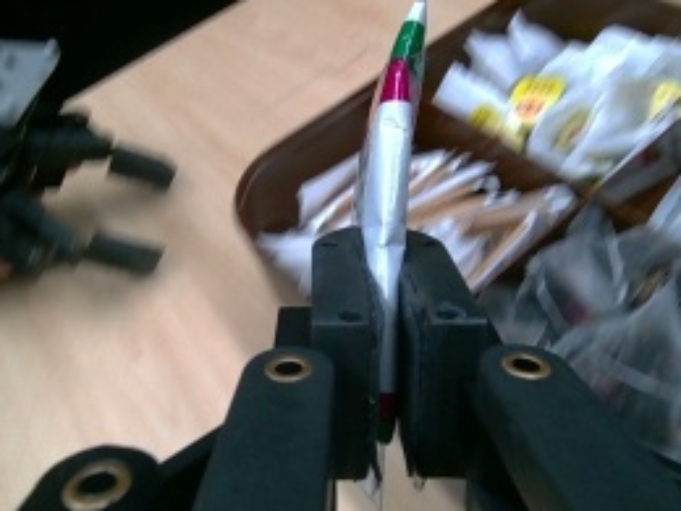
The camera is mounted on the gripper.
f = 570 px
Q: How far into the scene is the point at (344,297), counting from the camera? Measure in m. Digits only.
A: 0.084
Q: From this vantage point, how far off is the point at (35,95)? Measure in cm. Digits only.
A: 26.6
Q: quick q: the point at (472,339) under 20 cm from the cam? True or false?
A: true
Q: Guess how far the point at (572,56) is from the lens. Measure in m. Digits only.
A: 0.309
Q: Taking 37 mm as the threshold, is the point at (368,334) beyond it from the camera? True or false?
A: true
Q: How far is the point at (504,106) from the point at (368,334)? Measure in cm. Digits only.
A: 25.2
